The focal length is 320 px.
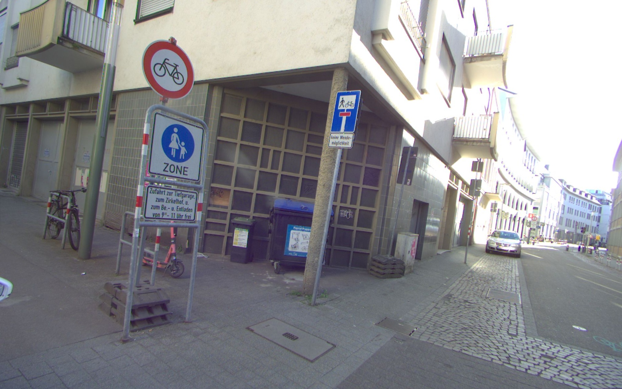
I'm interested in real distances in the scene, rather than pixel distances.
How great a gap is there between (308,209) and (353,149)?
1944mm

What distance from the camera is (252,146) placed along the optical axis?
7170 millimetres

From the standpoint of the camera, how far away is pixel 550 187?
76.9 metres

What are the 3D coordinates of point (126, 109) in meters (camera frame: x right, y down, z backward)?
(-5.04, -2.45, -8.69)

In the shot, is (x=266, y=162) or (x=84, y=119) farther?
(x=84, y=119)

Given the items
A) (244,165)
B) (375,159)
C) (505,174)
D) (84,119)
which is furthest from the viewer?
(505,174)

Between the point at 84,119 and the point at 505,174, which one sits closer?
the point at 84,119

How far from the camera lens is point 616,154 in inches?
1737

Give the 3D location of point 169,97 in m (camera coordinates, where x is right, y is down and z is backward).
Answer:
(-1.57, -1.13, -3.52)

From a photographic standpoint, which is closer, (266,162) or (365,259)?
(266,162)

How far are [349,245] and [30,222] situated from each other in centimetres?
817

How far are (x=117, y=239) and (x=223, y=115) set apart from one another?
376 cm

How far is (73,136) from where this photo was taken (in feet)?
36.4

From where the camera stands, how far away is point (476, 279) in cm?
923

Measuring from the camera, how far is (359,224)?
7882mm

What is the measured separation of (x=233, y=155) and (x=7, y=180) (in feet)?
49.1

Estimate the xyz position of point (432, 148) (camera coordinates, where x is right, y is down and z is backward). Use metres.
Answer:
(3.81, -1.66, -10.10)

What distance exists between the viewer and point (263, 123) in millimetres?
7224

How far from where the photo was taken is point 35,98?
40.7ft

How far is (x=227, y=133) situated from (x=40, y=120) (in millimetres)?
11149

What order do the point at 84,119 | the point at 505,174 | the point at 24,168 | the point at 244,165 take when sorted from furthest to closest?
the point at 505,174 > the point at 24,168 > the point at 84,119 > the point at 244,165

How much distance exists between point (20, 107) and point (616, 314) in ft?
70.2

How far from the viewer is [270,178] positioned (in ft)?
24.2
